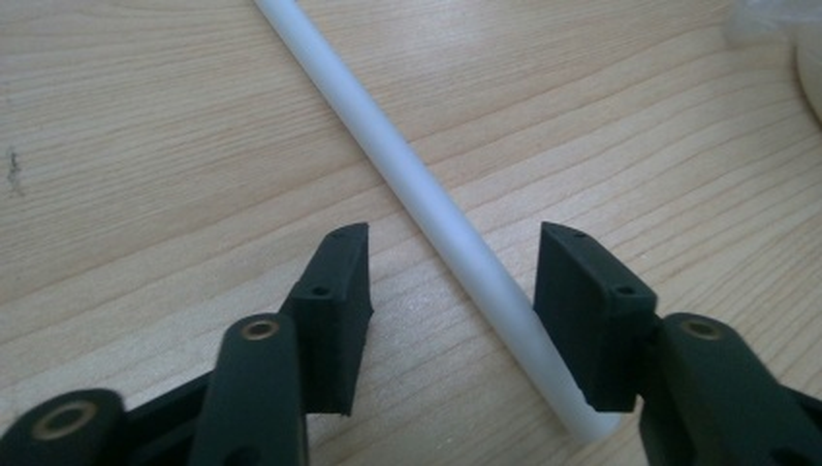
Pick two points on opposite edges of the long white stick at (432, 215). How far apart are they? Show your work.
Physical size ≈ 1.2 cm
Opposite edges: (419, 226), (452, 202)
Size in the image = sqrt((452 - 419)^2 + (226 - 202)^2) = 41 px
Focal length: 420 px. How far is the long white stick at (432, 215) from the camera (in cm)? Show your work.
Distance from the camera = focal length * physical size / size in the image = 420 * 1.2 / 41 = 12.3 cm
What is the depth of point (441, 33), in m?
0.165
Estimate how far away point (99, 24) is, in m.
0.153
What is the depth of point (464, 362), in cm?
11.5
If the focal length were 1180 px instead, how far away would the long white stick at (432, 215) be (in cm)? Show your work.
Distance from the camera = focal length * physical size / size in the image = 1180 * 1.2 / 41 = 34.5 cm
